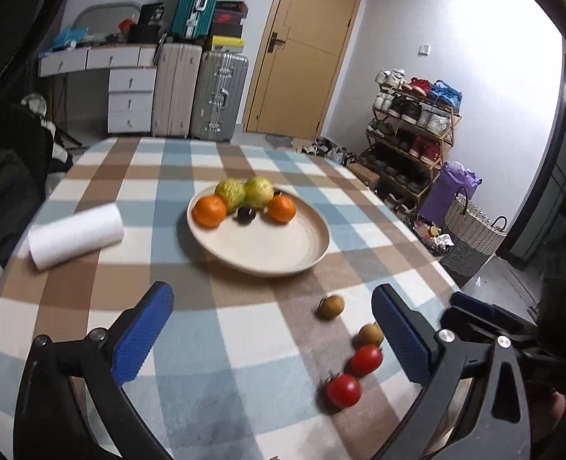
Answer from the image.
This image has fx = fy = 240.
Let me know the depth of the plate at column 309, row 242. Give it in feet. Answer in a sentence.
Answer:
Its depth is about 1.3 feet.
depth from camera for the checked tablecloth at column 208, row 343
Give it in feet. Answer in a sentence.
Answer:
The checked tablecloth at column 208, row 343 sits about 0.7 feet away.
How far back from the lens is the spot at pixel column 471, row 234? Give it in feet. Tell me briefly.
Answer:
Roughly 3.3 feet from the viewpoint.
